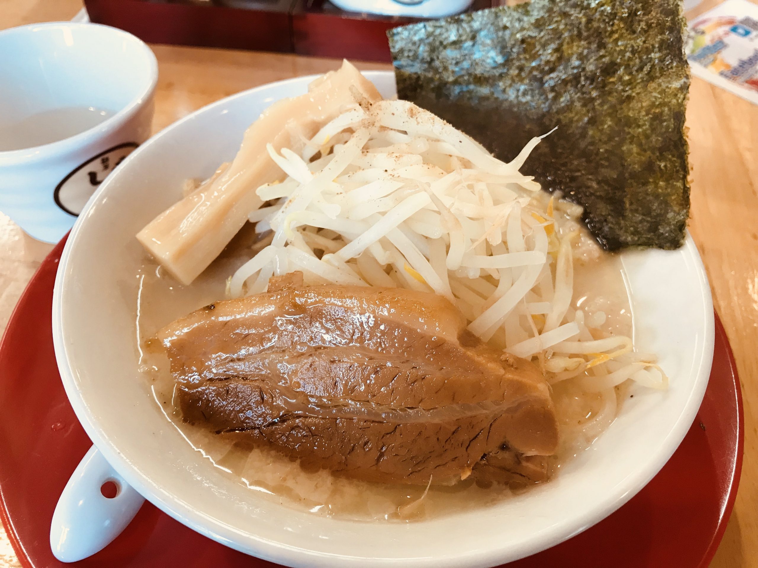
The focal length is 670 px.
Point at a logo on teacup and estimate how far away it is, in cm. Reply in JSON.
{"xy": [88, 178], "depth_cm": 25.9}
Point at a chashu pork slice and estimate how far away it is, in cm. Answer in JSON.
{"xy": [364, 385], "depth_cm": 19.3}
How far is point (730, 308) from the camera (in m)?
0.276
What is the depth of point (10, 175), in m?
0.239
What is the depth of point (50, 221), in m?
0.271
